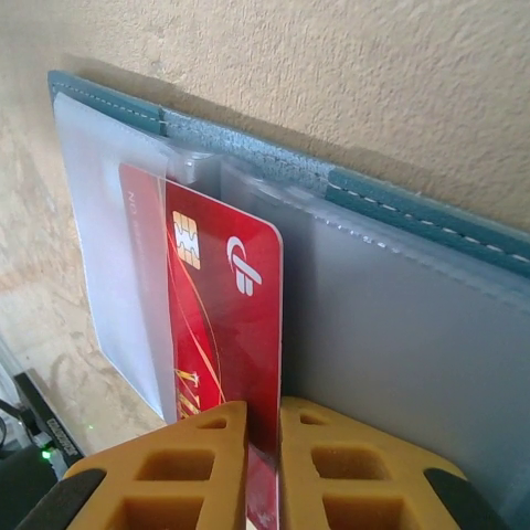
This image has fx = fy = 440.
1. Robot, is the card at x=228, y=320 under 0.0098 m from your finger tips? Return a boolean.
False
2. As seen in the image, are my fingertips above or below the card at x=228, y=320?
Below
